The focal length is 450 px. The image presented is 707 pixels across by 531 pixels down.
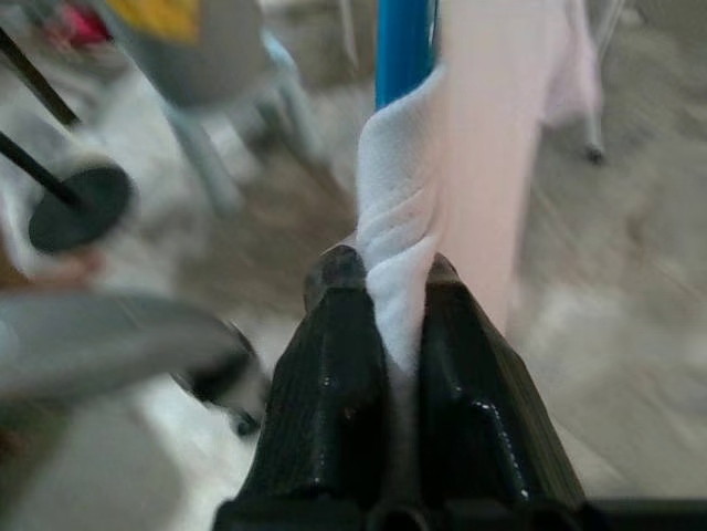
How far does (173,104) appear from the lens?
89.5cm

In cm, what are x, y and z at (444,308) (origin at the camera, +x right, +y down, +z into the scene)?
(1.3, 0.7, 6.5)

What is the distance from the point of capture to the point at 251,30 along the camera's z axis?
87.0 cm

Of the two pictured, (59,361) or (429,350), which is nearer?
(429,350)

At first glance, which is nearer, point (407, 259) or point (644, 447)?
point (407, 259)

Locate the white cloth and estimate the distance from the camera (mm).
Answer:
[402,254], 67 mm

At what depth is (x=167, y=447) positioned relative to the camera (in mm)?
889

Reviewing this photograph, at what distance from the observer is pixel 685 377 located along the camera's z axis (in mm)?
836

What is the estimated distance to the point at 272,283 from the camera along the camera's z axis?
1001 millimetres

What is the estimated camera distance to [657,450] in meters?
0.800

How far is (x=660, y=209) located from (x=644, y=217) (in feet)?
0.134

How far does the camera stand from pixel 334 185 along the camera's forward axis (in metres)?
1.115

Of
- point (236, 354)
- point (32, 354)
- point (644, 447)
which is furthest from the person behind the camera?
point (644, 447)

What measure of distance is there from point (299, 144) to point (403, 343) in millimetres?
1089

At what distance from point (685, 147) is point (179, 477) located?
4.296 feet

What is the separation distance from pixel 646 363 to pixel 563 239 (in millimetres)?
285

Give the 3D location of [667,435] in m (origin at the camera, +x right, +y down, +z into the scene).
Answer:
(0.568, 0.317, 0.807)

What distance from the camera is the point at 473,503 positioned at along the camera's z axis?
0.204ft
